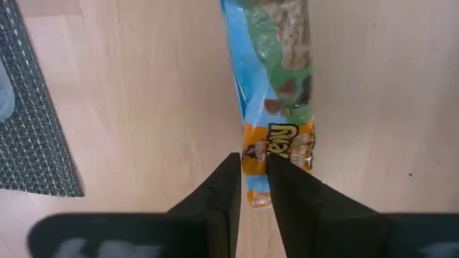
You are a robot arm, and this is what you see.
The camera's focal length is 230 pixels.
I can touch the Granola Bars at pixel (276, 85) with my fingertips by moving 0.3 inches right, 1.6 inches up and 0.2 inches back.
